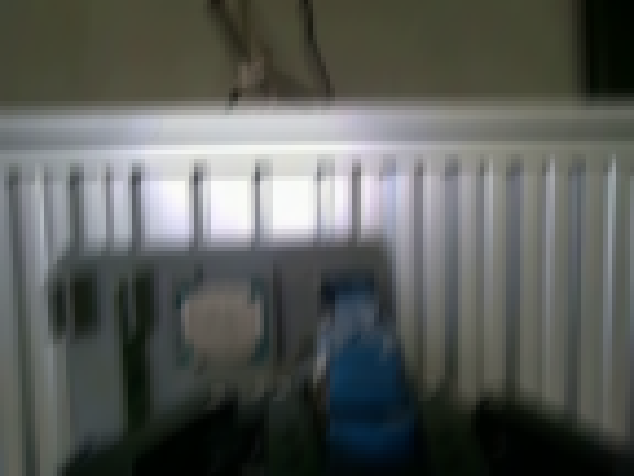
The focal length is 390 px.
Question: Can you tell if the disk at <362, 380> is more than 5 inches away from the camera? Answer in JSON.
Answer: {"value": false}

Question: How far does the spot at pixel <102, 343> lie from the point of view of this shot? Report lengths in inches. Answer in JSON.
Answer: {"value_in": 9.6}

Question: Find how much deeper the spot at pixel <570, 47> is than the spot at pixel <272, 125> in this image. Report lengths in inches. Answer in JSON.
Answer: {"value_in": 31.1}

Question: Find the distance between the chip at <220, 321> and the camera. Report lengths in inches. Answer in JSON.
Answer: {"value_in": 9.0}

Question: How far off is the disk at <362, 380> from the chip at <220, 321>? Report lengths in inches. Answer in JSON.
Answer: {"value_in": 5.7}

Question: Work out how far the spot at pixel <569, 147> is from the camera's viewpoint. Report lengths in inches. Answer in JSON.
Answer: {"value_in": 9.7}

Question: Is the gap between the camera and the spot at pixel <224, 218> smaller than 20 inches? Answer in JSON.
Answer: {"value": true}

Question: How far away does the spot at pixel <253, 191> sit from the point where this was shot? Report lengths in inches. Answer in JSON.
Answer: {"value_in": 9.7}

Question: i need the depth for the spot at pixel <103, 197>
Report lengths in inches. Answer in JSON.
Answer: {"value_in": 9.7}

